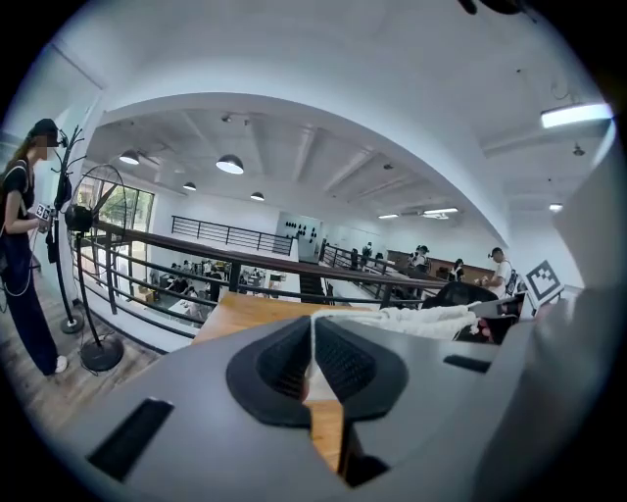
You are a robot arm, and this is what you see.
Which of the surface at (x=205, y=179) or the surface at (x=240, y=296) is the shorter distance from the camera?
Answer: the surface at (x=240, y=296)
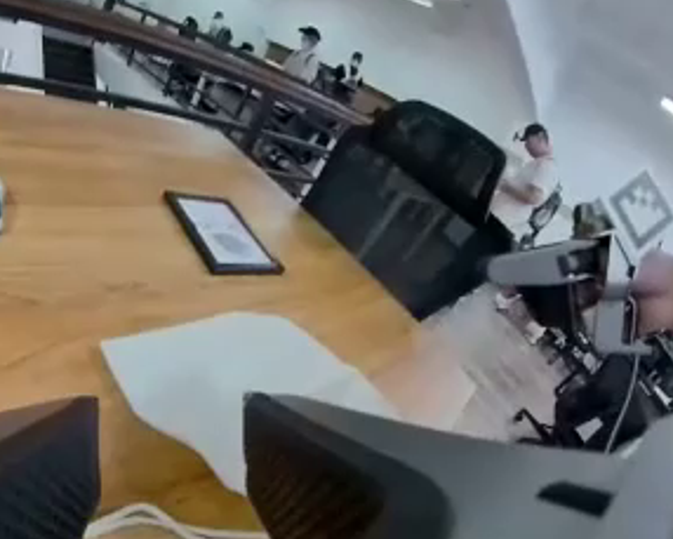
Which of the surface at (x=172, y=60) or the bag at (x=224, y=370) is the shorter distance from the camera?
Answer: the bag at (x=224, y=370)
